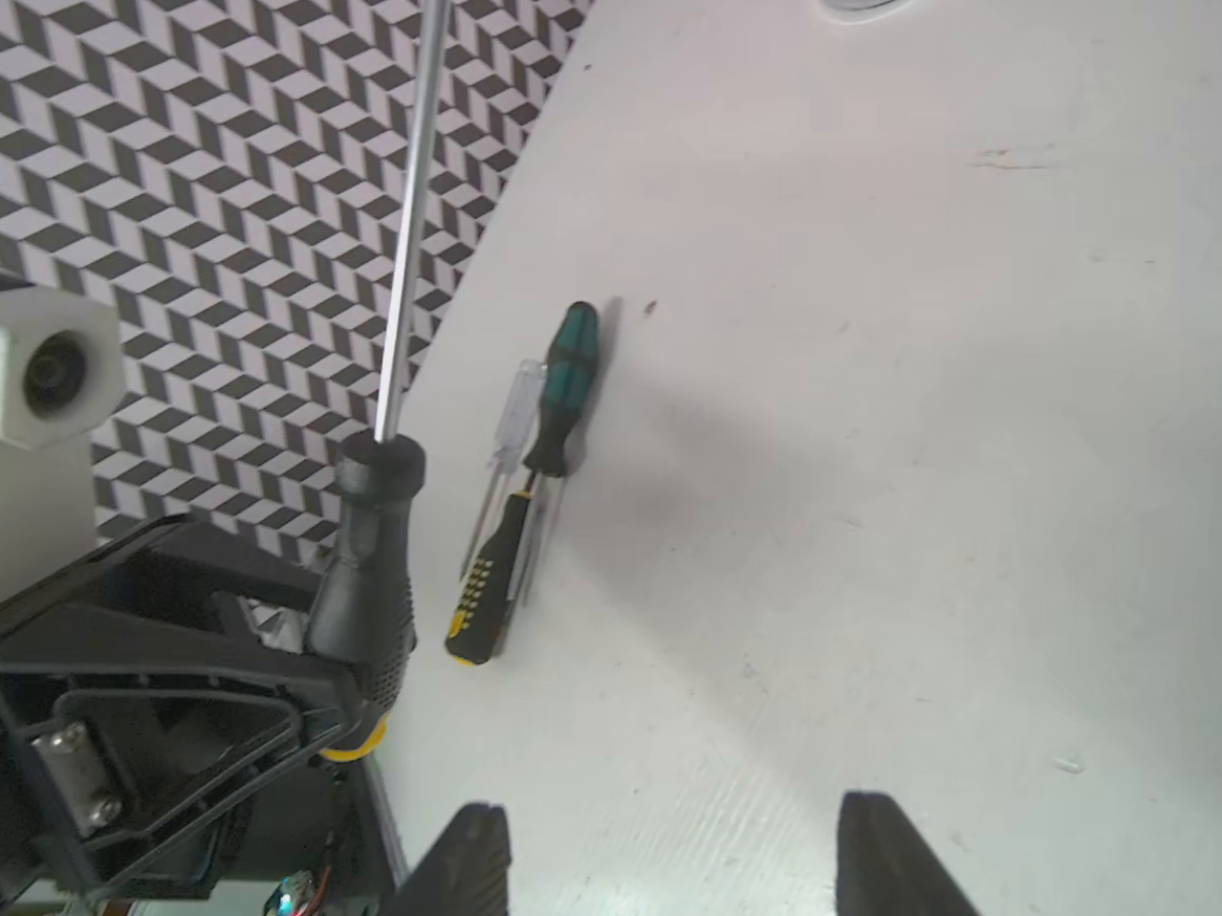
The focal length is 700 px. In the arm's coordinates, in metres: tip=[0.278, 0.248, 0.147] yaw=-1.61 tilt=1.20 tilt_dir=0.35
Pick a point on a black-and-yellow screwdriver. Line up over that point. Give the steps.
Black-and-yellow screwdriver: pixel (488, 575)
Spot straight below the gripper: (1019, 863)
Offset right in the image ≈ -0.226 m
Offset up in the image ≈ 0.126 m
Image right, in the arm's axes = (cos(yaw), sin(yaw)) = (cos(-1.61), sin(-1.61)) = (-0.039, -0.999)
Image up, in the arm's axes = (-sin(yaw), cos(yaw)) = (0.999, -0.039)
Move = offset right * image right + offset up * image up = -0.226 * (-0.039, -0.999) + 0.126 * (0.999, -0.039) = (0.135, 0.221) m
Goal = tip + move = (0.278, 0.248) + (0.135, 0.221) = (0.413, 0.469) m
Length of the move = sqrt(0.135^2 + 0.221^2) = 0.259 m
Lined up already (within 0.02 m)? 0.259 >= 0.02, so no
